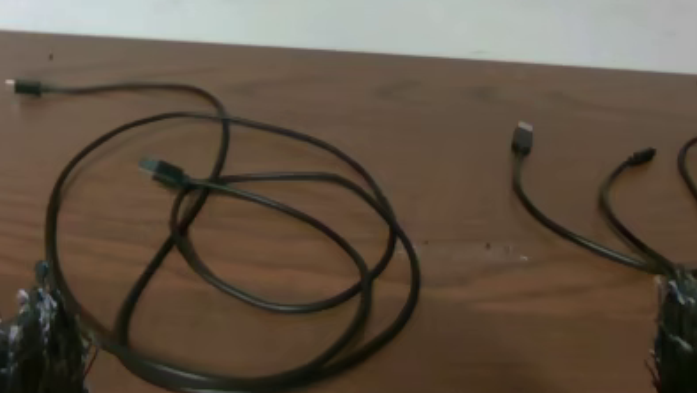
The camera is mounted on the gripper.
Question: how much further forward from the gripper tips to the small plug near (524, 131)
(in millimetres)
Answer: 362

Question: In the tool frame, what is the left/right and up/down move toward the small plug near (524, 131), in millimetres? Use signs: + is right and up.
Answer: 134, -121

